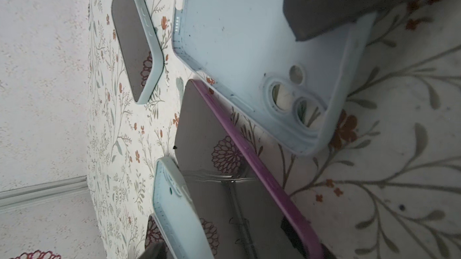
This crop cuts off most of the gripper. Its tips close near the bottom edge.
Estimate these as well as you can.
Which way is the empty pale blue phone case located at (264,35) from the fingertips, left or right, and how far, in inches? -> 0.5 in to the right
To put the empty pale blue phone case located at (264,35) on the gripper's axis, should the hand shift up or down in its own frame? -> up
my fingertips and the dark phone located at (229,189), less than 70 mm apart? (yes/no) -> yes
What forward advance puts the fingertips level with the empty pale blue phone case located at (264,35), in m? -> ~0.061 m
